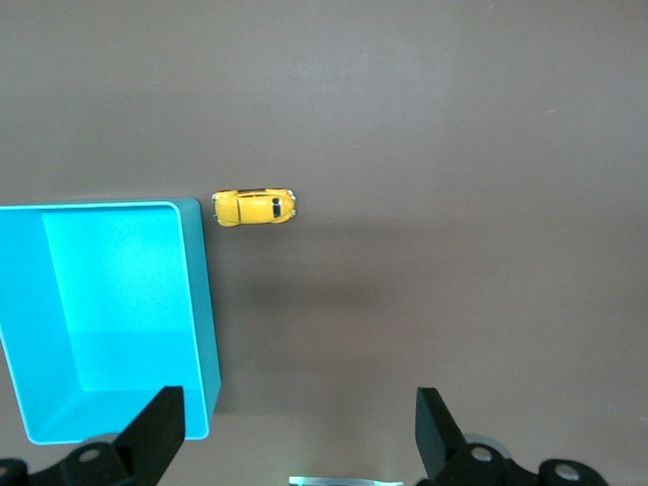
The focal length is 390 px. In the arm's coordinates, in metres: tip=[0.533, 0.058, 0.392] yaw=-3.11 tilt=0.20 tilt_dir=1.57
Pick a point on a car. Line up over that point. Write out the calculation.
Car: at (255, 208)
Where the gripper would land: (321, 212)
Error right in the image ≈ -0.085 m
Error up in the image ≈ 0.014 m
Image right, in the arm's axes = (cos(yaw), sin(yaw)) = (cos(-3.11), sin(-3.11)) = (-1.000, -0.032)
Image up, in the arm's axes = (-sin(yaw), cos(yaw)) = (0.032, -1.000)
Move = error right × image right + error up × image up = -0.085 × (-1.000, -0.032) + 0.014 × (0.032, -1.000) = (0.085, -0.011) m
Goal = tip + move = (0.533, 0.058) + (0.085, -0.011) = (0.618, 0.047) m
Distance to move = √(0.085² + (-0.011)²) = 0.086 m
Already lined up (within 0.02 m)? 0.086 ≥ 0.02, so no
